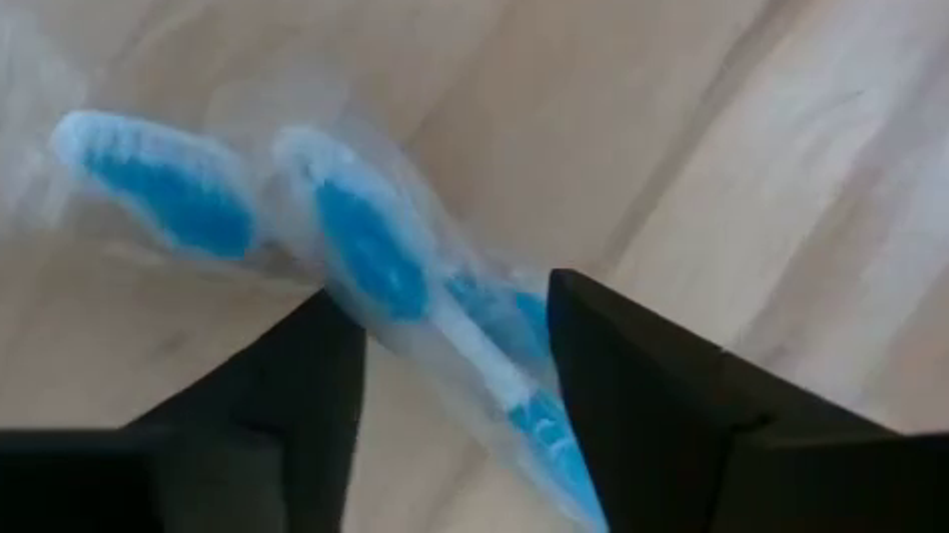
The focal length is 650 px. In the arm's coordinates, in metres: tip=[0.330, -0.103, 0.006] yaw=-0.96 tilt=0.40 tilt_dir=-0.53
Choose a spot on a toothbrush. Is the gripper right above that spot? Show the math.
Toothbrush: pixel (377, 239)
Spot straight below the gripper: (444, 284)
Offset right in the picture ≈ -0.013 m
Offset up in the picture ≈ 0.010 m
Picture right, in the arm's axes = (cos(yaw), sin(yaw)) = (cos(-0.96), sin(-0.96)) = (0.574, -0.819)
Picture up, in the arm's axes = (-sin(yaw), cos(yaw)) = (0.819, 0.574)
Move = offset right · picture right + offset up · picture up = -0.013 · (0.574, -0.819) + 0.010 · (0.819, 0.574) = (0.001, 0.016) m
New position = tip + move = (0.330, -0.103) + (0.001, 0.016) = (0.331, -0.087) m
Distance to move = √(0.001² + 0.016²) = 0.016 m
Lined up (within 0.02 m)? 0.016 < 0.02, so yes
